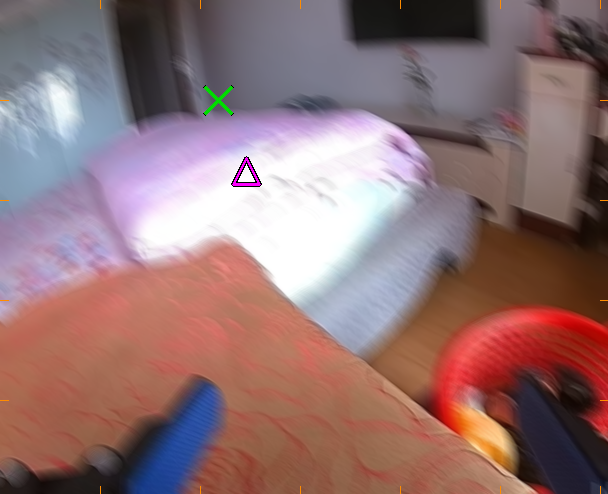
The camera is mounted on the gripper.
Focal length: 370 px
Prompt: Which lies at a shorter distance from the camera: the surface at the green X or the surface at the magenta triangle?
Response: surface at the magenta triangle

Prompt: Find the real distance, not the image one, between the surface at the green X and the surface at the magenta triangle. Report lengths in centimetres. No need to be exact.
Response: 352

